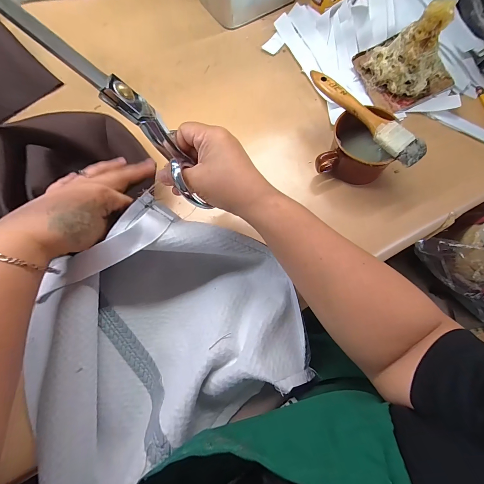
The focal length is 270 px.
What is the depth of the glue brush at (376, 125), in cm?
33.0
